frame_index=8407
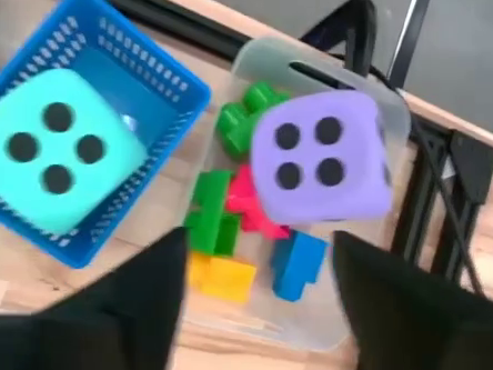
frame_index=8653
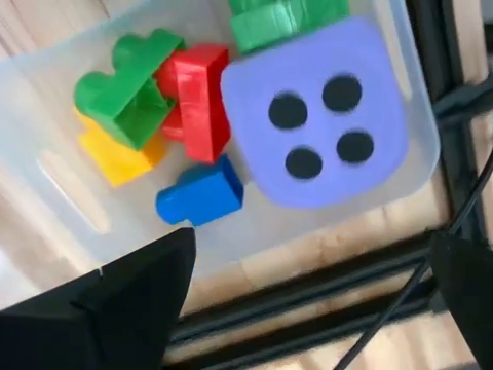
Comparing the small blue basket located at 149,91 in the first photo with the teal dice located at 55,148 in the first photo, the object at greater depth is the small blue basket.
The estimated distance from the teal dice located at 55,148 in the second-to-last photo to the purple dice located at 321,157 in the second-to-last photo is 6.2 in.
